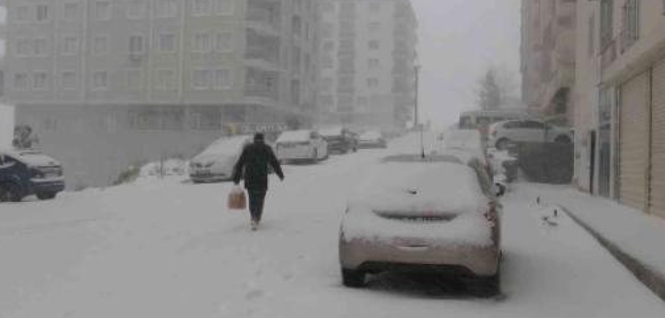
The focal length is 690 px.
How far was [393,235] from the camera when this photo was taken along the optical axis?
7.02 metres

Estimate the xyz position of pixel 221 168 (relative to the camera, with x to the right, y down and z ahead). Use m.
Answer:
(-3.59, 0.30, 22.17)

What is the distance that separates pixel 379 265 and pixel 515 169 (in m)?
18.8

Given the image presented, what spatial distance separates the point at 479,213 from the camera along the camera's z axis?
23.0 feet

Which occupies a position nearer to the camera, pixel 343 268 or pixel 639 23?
pixel 343 268

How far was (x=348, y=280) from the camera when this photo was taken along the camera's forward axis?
746 cm

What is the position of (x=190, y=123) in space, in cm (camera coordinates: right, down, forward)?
(-1100, -274, 5268)

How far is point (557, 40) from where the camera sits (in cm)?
3378

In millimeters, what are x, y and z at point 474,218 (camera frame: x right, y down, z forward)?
(1418, 591, 6943)

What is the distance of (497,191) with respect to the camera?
8.89 metres

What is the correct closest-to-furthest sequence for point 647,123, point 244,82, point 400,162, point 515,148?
point 400,162, point 647,123, point 515,148, point 244,82

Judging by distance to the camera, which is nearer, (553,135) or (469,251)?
(469,251)

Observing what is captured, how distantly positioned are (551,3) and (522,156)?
2087 centimetres

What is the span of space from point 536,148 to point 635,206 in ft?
37.5

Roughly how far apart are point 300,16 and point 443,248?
5462 cm

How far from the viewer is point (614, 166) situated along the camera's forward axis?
1796 cm

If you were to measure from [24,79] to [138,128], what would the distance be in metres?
10.6

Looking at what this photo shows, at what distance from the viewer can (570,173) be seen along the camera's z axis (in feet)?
89.1

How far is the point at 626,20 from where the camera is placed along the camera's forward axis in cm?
1667

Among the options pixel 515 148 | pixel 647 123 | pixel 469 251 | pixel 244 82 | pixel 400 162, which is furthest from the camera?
pixel 244 82

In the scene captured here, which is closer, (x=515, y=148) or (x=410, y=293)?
(x=410, y=293)

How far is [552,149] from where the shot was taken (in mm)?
26949

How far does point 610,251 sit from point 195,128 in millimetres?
44980
